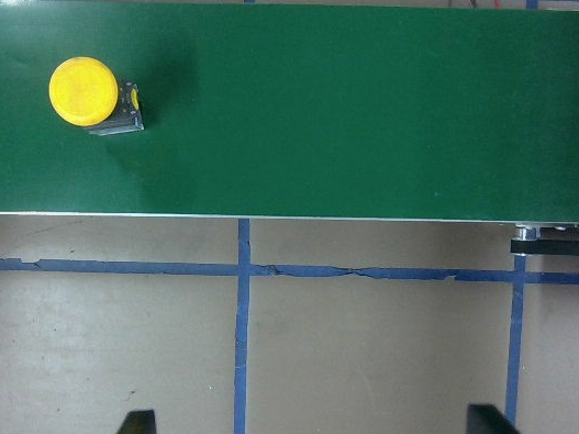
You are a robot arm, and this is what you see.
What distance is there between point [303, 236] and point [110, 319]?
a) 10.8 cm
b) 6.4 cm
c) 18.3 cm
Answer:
c
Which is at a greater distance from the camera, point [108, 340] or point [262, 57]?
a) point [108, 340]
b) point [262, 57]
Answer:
a
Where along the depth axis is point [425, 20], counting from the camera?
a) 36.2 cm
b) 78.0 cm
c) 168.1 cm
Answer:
a
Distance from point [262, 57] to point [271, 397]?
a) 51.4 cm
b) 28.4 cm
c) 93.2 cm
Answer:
b
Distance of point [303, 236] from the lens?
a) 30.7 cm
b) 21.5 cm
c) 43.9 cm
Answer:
c
